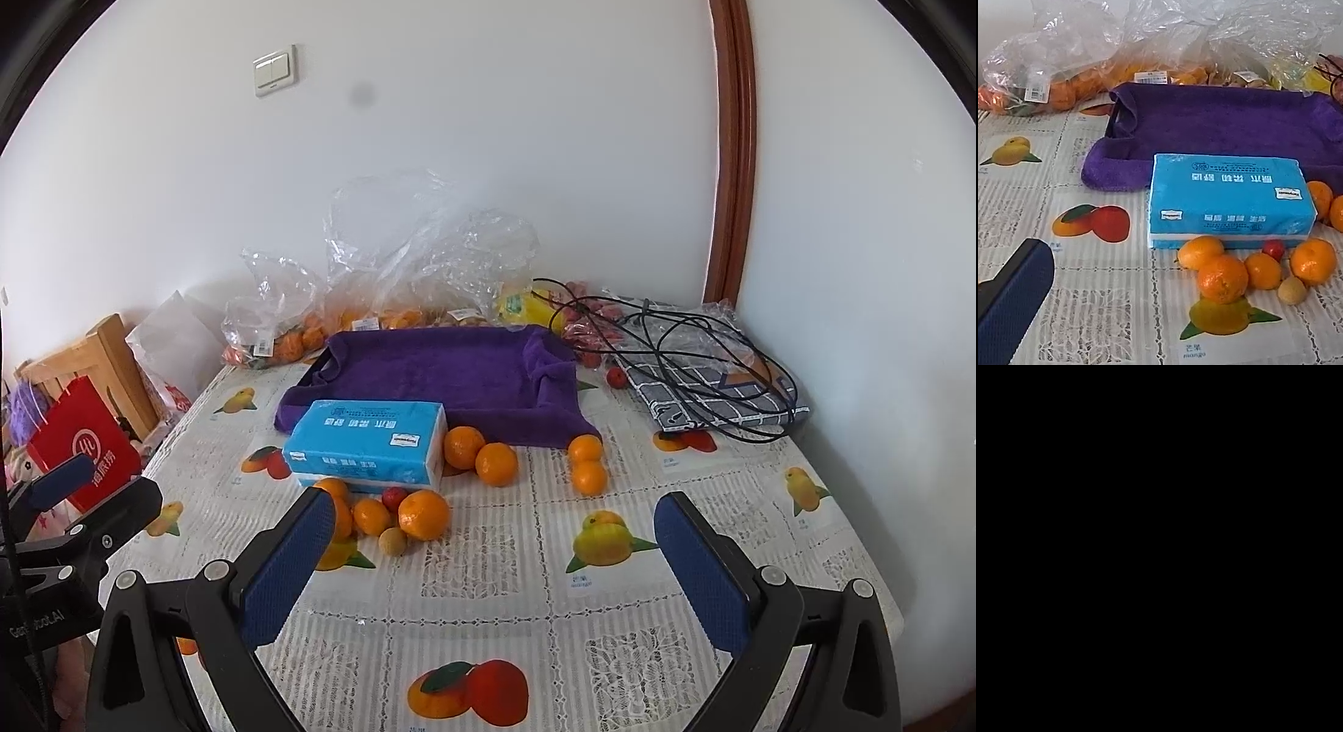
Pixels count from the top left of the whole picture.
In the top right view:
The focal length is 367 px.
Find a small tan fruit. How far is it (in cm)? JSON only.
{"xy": [1293, 289], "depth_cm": 29.5}
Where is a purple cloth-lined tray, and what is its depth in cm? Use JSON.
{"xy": [1238, 127], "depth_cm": 54.3}
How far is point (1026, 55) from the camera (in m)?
0.457
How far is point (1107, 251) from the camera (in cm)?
33.6
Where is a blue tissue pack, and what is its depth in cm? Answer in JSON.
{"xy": [1230, 201], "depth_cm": 32.7}
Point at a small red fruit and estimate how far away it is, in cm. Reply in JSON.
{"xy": [1274, 249], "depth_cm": 33.0}
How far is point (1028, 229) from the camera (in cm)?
34.4
